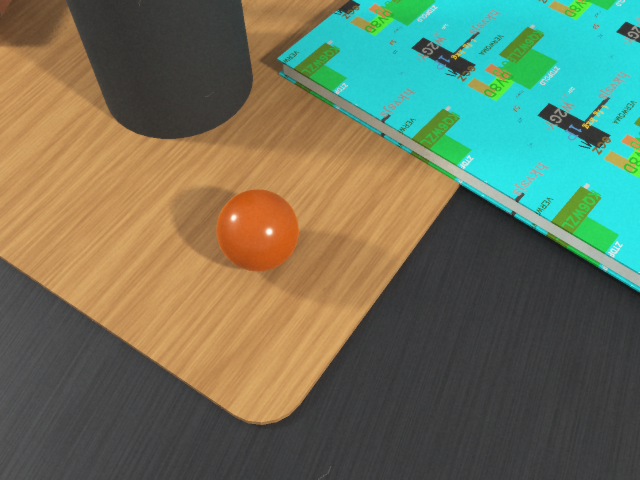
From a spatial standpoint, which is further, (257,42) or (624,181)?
(257,42)

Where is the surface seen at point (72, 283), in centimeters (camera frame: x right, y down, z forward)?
(-9.5, 1.7, 29.0)

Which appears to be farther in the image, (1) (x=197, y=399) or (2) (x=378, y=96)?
(2) (x=378, y=96)

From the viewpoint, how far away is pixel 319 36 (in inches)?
13.69

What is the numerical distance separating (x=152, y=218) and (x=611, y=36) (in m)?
0.22

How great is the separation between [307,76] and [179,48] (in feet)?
0.21

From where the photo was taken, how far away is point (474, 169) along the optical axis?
30.0cm

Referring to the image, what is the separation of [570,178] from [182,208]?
15.6 centimetres

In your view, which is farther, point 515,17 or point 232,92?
point 515,17

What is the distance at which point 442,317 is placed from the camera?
0.912 feet

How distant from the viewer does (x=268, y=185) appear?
31.3 cm

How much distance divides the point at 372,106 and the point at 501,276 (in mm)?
92

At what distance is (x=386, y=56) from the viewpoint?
33.9cm

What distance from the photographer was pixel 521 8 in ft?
1.16

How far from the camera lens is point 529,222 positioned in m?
0.30

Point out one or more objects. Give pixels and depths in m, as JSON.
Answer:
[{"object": "ball", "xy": [257, 230], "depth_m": 0.266}]

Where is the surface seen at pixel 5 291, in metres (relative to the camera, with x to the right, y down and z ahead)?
(-0.122, 0.020, 0.292)

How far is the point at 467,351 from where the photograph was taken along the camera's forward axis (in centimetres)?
27.0
